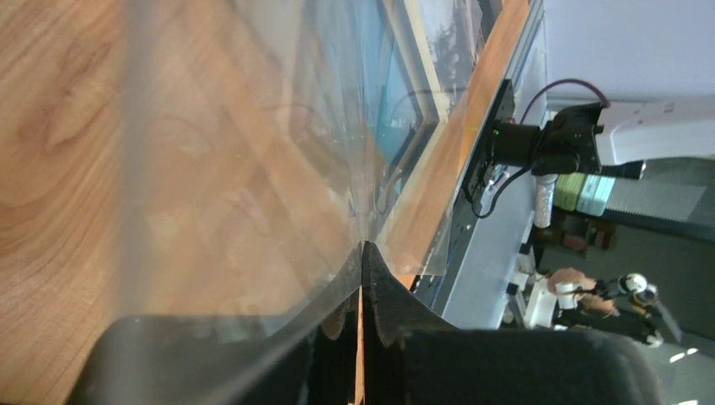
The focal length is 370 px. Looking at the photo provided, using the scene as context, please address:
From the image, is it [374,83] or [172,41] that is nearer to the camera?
[172,41]

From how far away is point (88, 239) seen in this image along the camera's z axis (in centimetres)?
15.4

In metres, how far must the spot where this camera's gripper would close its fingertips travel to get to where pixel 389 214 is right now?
0.211

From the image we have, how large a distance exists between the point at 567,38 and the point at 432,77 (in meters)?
0.504

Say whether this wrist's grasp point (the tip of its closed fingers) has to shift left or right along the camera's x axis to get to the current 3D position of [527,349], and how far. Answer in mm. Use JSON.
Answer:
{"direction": "right", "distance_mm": 16}

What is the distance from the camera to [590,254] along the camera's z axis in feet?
11.075

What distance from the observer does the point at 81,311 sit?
0.157 m

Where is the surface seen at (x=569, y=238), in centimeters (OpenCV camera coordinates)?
(226.4, 36.0, 399.0)

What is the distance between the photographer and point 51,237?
143 mm

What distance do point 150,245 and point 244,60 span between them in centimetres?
10.6

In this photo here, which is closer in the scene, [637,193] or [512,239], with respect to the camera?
[512,239]

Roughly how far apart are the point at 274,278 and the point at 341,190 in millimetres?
87

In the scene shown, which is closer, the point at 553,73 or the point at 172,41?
the point at 172,41

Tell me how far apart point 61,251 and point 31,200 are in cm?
2.3

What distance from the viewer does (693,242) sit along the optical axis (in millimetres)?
3010

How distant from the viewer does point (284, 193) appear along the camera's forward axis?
0.239 m

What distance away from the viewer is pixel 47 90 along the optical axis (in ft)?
0.436

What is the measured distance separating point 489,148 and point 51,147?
0.498 metres

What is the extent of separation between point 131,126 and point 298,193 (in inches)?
4.42

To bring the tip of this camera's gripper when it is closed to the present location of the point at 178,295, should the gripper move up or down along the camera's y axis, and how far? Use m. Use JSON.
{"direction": "down", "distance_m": 0.031}

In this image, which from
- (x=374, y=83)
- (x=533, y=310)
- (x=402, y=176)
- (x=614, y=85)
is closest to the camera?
(x=374, y=83)

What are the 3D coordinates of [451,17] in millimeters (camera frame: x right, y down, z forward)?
(88, -189, 363)

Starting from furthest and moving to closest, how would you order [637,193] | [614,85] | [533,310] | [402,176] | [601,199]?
1. [637,193]
2. [601,199]
3. [533,310]
4. [614,85]
5. [402,176]

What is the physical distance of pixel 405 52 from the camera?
1.028 feet

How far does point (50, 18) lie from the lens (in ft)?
0.424

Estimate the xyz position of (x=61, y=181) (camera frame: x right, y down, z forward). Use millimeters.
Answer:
(-119, -9, 142)

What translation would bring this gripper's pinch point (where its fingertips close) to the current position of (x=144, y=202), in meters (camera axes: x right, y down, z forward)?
(-0.101, -0.019, 0.020)
